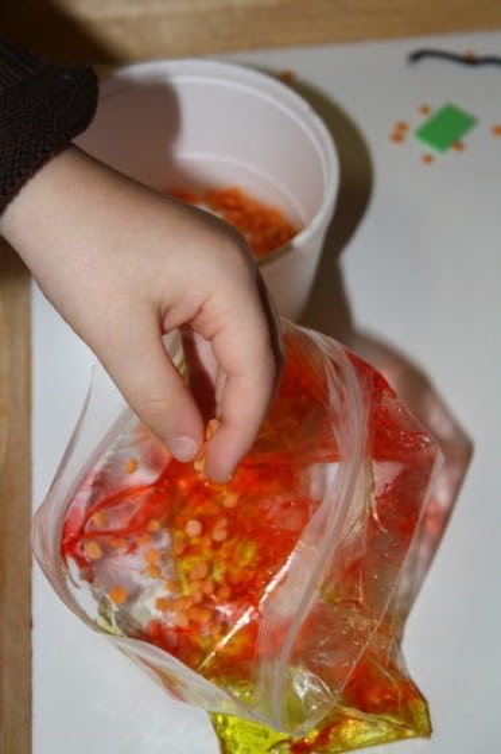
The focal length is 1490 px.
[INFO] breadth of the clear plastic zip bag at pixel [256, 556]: 16.0 centimetres.
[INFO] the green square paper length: 2.6 centimetres.
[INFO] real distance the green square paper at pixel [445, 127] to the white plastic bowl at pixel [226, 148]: 10.0 centimetres.
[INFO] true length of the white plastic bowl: 10.7 centimetres.
